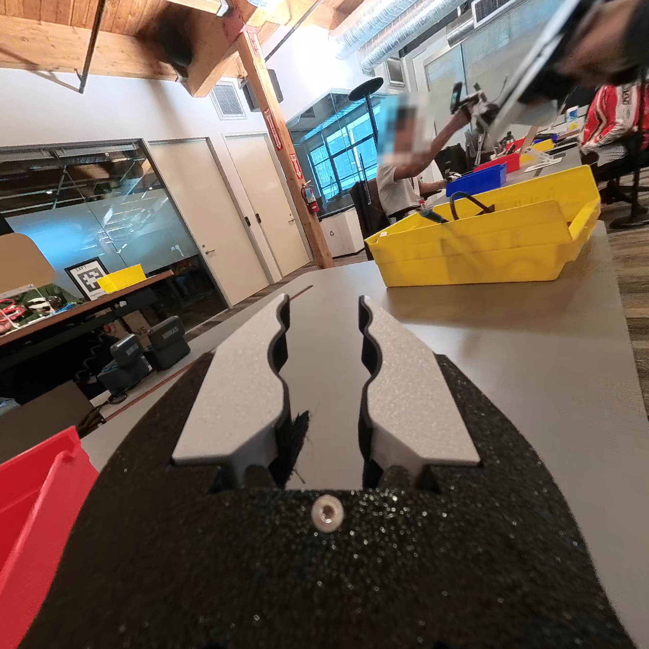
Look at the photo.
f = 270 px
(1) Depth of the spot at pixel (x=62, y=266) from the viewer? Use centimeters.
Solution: roughly 294.3 centimeters
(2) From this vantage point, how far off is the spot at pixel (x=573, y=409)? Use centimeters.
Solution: roughly 18.9 centimeters
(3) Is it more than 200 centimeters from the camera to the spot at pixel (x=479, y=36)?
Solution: yes
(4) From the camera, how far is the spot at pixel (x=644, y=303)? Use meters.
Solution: roughly 1.277 meters
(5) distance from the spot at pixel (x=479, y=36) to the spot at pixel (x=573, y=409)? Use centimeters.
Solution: roughly 721.3 centimeters
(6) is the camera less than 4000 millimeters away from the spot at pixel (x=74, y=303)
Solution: yes
